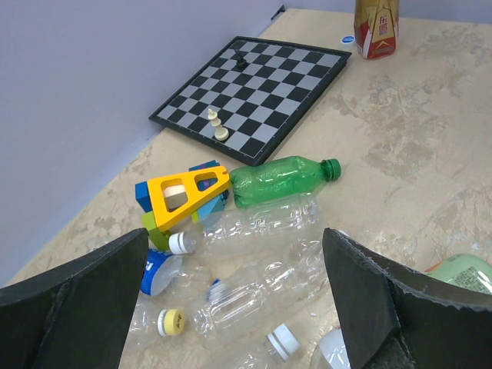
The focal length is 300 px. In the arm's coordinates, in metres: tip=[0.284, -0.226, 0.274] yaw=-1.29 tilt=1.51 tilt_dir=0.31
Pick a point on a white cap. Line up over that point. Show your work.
White cap: pixel (282, 340)
Spot straight below the gripper: (309, 339)
Error right in the image: about -0.023 m
Error up in the image: about -0.007 m
Image right, in the arm's axes = (cos(yaw), sin(yaw)) = (cos(-1.29), sin(-1.29)) = (0.277, -0.961)
Image up, in the arm's axes = (-sin(yaw), cos(yaw)) = (0.961, 0.277)
Move = error right * image right + error up * image up = -0.023 * (0.277, -0.961) + (-0.007) * (0.961, 0.277) = (-0.013, 0.020) m
Goal = tip + move = (0.284, -0.226) + (-0.013, 0.020) = (0.271, -0.206) m
Length of the move = sqrt((-0.013)^2 + 0.020^2) = 0.024 m
Already lined up (within 0.02 m)? 0.024 >= 0.02, so no
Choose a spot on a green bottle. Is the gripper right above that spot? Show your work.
Green bottle: pixel (269, 181)
Spot straight below the gripper: (309, 339)
Error right in the image: about -0.024 m
Error up in the image: about 0.192 m
Image right, in the arm's axes = (cos(yaw), sin(yaw)) = (cos(-1.29), sin(-1.29)) = (0.277, -0.961)
Image up, in the arm's axes = (-sin(yaw), cos(yaw)) = (0.961, 0.277)
Move = error right * image right + error up * image up = -0.024 * (0.277, -0.961) + 0.192 * (0.961, 0.277) = (0.178, 0.076) m
Goal = tip + move = (0.284, -0.226) + (0.178, 0.076) = (0.462, -0.150) m
Length of the move = sqrt(0.178^2 + 0.076^2) = 0.194 m
Lined up (within 0.02 m)? 0.194 >= 0.02, so no
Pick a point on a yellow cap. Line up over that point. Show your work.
Yellow cap: pixel (171, 319)
Spot straight below the gripper: (309, 339)
Error right in the image: about -0.154 m
Error up in the image: about 0.022 m
Image right, in the arm's axes = (cos(yaw), sin(yaw)) = (cos(-1.29), sin(-1.29)) = (0.277, -0.961)
Image up, in the arm's axes = (-sin(yaw), cos(yaw)) = (0.961, 0.277)
Move = error right * image right + error up * image up = -0.154 * (0.277, -0.961) + 0.022 * (0.961, 0.277) = (-0.022, 0.154) m
Goal = tip + move = (0.284, -0.226) + (-0.022, 0.154) = (0.262, -0.072) m
Length of the move = sqrt((-0.022)^2 + 0.154^2) = 0.156 m
Already lined up (within 0.02 m)? 0.156 >= 0.02, so no
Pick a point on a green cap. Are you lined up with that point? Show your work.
Green cap: pixel (332, 168)
Spot straight below the gripper: (309, 339)
Error right in the image: about 0.064 m
Error up in the image: about 0.216 m
Image right, in the arm's axes = (cos(yaw), sin(yaw)) = (cos(-1.29), sin(-1.29)) = (0.277, -0.961)
Image up, in the arm's axes = (-sin(yaw), cos(yaw)) = (0.961, 0.277)
Move = error right * image right + error up * image up = 0.064 * (0.277, -0.961) + 0.216 * (0.961, 0.277) = (0.225, -0.002) m
Goal = tip + move = (0.284, -0.226) + (0.225, -0.002) = (0.509, -0.228) m
Length of the move = sqrt(0.225^2 + (-0.002)^2) = 0.225 m
Lined up (within 0.02 m)? 0.225 >= 0.02, so no
